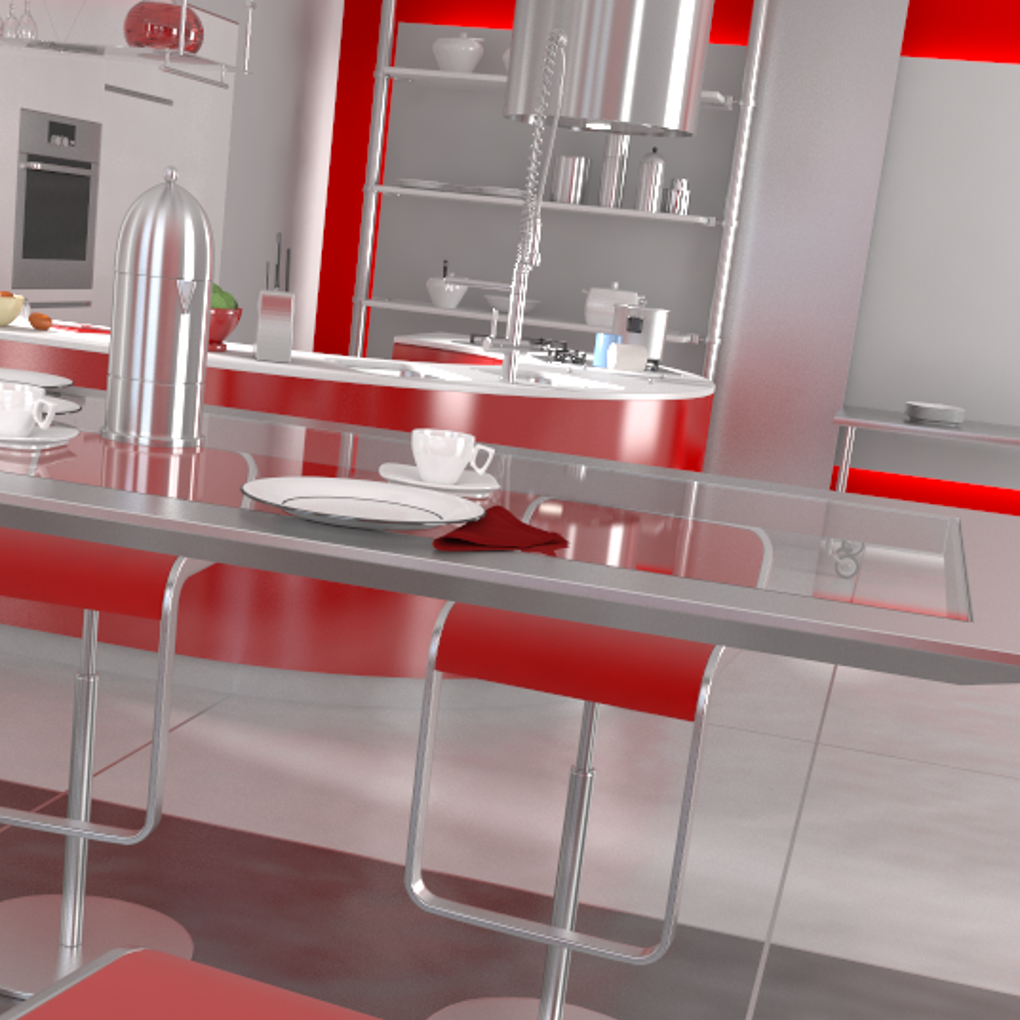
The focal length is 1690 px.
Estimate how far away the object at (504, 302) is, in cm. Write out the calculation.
Opposite edges: (484, 300), (539, 300)
True size ≈ 25.6 cm
Apparent size = 539 - 484 = 55 px
Depth = focal length × true size / apparent size = 1690 × 25.6 / 55 = 786.6 cm
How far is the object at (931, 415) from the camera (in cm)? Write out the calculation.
Opposite edges: (905, 413), (965, 415)
True size ≈ 25.4 cm
Apparent size = √((965 - 905)² + (415 - 413)²) = 60 px
Depth = focal length × true size / apparent size = 1690 × 25.4 / 60 = 715.4 cm
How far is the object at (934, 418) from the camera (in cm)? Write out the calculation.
Opposite edges: (906, 416), (965, 416)
True size ≈ 25.1 cm
Apparent size = 965 - 906 = 59 px
Depth = focal length × true size / apparent size = 1690 × 25.1 / 59 = 719.0 cm
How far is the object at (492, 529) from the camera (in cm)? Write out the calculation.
Opposite edges: (433, 541), (568, 544)
True size ≈ 11.5 cm
Apparent size = √((568 - 433)² + (544 - 541)²) = 135 px
Depth = focal length × true size / apparent size = 1690 × 11.5 / 135 = 144.0 cm
